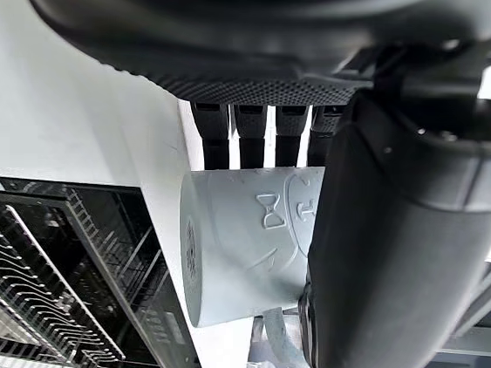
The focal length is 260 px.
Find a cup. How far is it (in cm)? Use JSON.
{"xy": [243, 250], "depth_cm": 10.2}
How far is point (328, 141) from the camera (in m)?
0.133
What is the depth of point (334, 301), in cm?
6.1
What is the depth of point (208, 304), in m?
0.103
